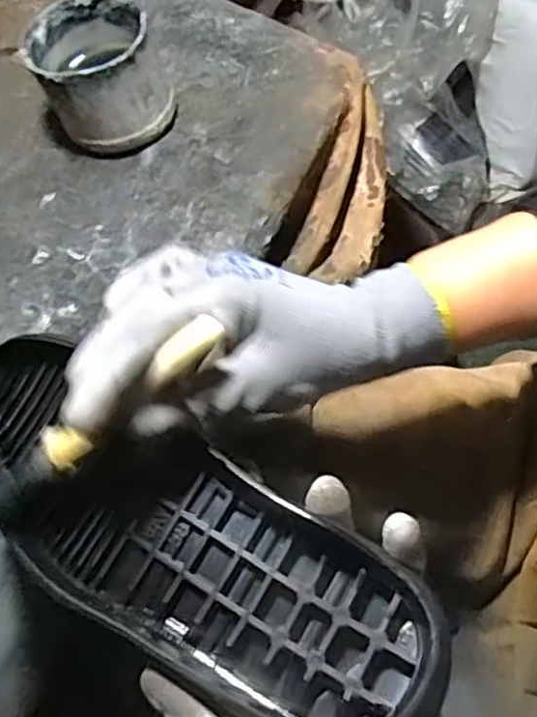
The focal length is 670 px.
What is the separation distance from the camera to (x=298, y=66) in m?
0.552

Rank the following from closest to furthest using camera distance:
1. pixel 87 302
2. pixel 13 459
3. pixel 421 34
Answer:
pixel 13 459, pixel 87 302, pixel 421 34

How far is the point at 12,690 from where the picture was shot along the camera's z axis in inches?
16.90

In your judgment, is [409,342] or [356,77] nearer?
[409,342]

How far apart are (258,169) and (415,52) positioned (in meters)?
0.549

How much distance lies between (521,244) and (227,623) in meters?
0.217

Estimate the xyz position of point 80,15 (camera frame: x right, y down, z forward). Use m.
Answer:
(-0.148, -0.271, 0.519)

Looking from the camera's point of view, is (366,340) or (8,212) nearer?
(366,340)

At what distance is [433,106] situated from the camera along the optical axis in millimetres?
1042

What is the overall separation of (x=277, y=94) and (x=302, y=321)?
0.320 meters

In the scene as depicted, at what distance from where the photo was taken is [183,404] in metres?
0.299

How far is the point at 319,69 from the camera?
54.8cm

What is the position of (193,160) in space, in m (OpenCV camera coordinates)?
(-0.060, -0.161, 0.536)

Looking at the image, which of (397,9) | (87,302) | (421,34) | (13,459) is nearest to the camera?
(13,459)

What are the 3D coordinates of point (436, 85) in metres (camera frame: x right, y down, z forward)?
(0.258, -0.423, 0.966)

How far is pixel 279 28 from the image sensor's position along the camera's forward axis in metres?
0.577

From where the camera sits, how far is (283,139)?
524mm

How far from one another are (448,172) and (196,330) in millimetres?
826

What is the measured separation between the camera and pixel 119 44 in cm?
54.7

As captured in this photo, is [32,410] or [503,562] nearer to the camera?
[32,410]

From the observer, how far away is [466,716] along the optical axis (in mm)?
461

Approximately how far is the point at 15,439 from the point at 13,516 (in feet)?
0.142

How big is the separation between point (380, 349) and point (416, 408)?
0.154m
